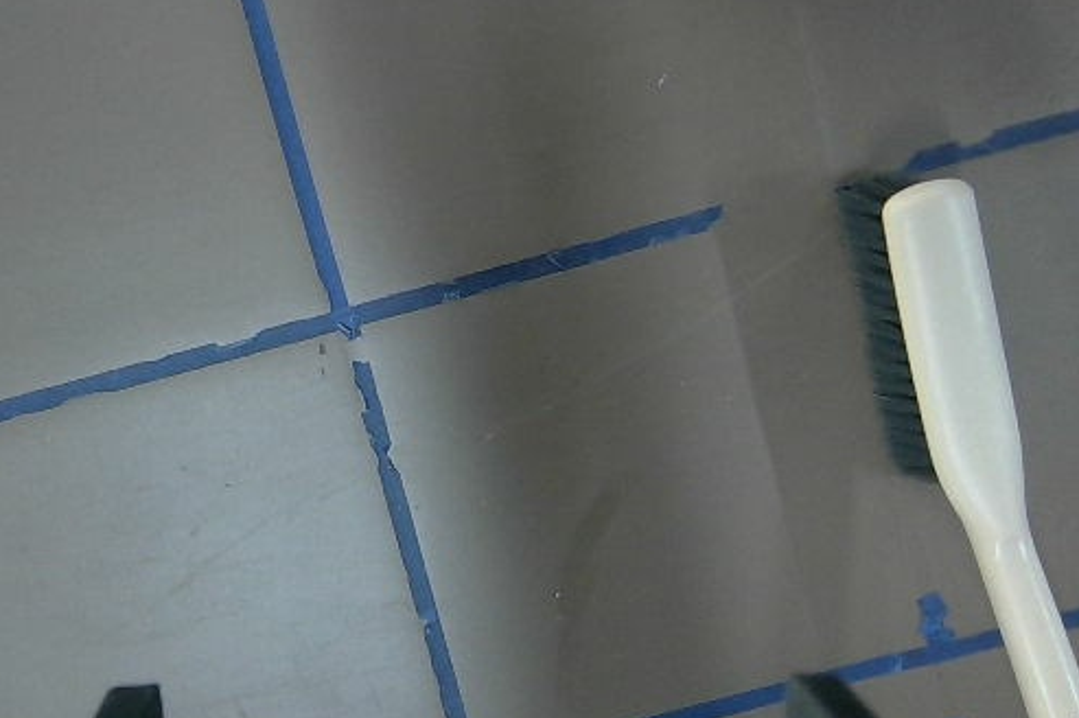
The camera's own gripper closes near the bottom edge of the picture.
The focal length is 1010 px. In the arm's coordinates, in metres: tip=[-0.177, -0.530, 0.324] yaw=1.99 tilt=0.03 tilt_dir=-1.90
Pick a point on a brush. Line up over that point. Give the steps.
Brush: pixel (977, 449)
Where the gripper would land: (434, 396)
Offset right in the image: about 0.230 m
Offset up in the image: about -0.019 m
Image right, in the arm's axes = (cos(yaw), sin(yaw)) = (cos(1.99), sin(1.99)) = (-0.407, 0.913)
Image up, in the arm's axes = (-sin(yaw), cos(yaw)) = (-0.913, -0.407)
Move = offset right * image right + offset up * image up = 0.230 * (-0.407, 0.913) + (-0.019) * (-0.913, -0.407) = (-0.076, 0.218) m
New position = tip + move = (-0.177, -0.530) + (-0.076, 0.218) = (-0.253, -0.312) m
Distance to move = sqrt((-0.076)^2 + 0.218^2) = 0.231 m
Lined up before moving (within 0.02 m)? 0.231 >= 0.02, so no
